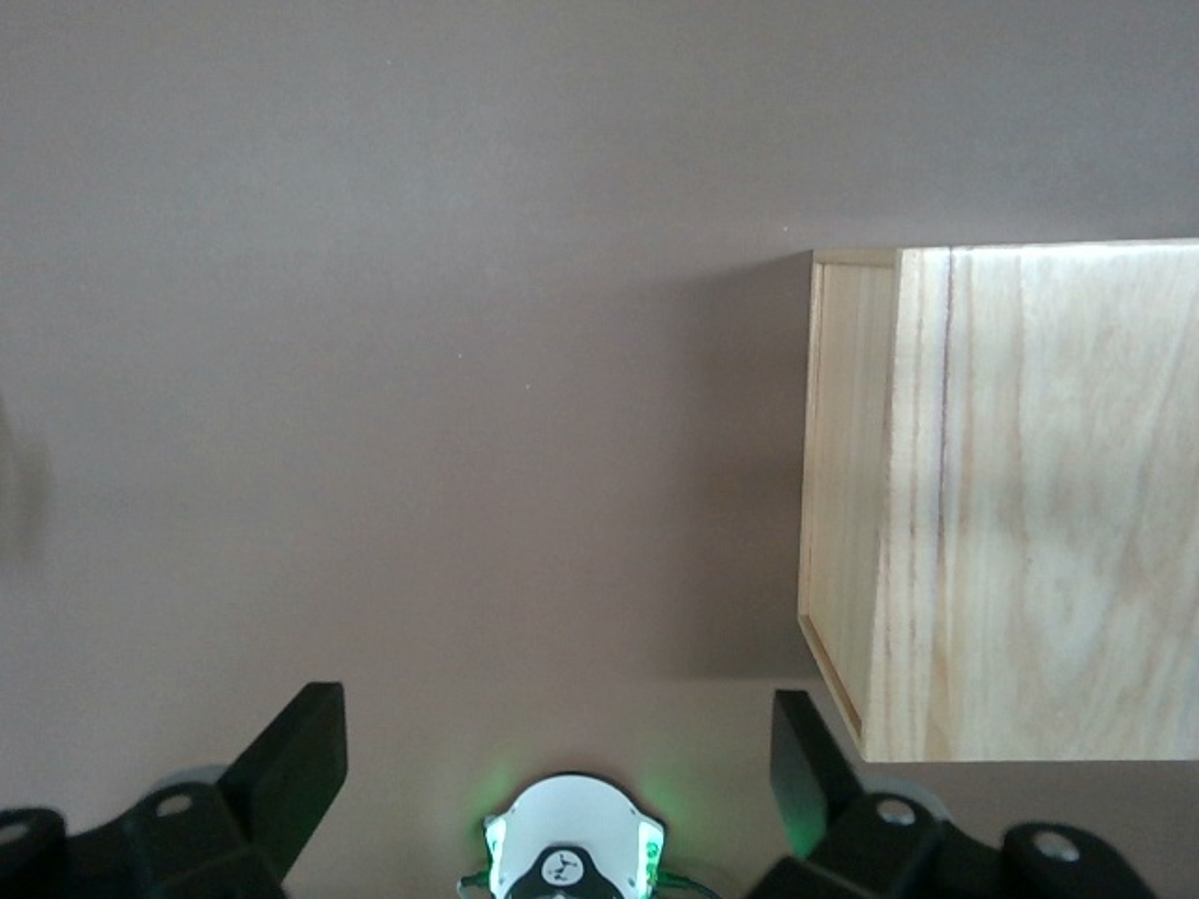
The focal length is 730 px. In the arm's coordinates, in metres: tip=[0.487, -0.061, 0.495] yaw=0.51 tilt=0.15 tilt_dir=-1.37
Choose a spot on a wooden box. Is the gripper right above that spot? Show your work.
Wooden box: at (1012, 506)
Spot straight below the gripper: (618, 400)
Offset right in the image ≈ 0.249 m
Offset up in the image ≈ -0.038 m
Image right, in the arm's axes = (cos(yaw), sin(yaw)) = (cos(0.51), sin(0.51)) = (0.873, 0.488)
Image up, in the arm's axes = (-sin(yaw), cos(yaw)) = (-0.488, 0.873)
Move = offset right × image right + offset up × image up = 0.249 × (0.873, 0.488) + (-0.038) × (-0.488, 0.873) = (0.236, 0.088) m
New position = tip + move = (0.487, -0.061) + (0.236, 0.088) = (0.723, 0.027) m
Length of the move = √(0.236² + 0.088²) = 0.252 m
Lined up (within 0.02 m)? 0.252 ≥ 0.02, so no
